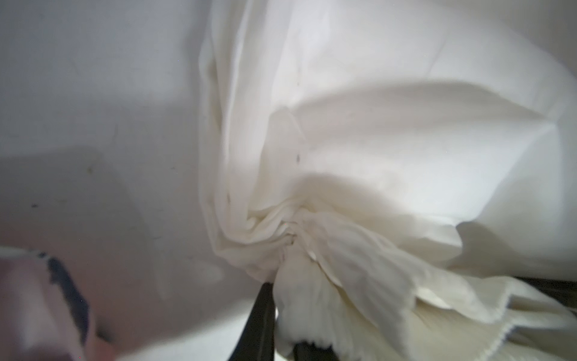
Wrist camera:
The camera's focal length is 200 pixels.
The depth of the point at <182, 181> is nine centimetres.
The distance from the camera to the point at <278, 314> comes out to seven centimetres.
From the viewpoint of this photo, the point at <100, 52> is seven centimetres away.
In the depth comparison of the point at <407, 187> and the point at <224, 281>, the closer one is the point at <407, 187>.
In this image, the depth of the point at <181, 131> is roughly eight centimetres.
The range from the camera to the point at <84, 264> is eight centimetres.
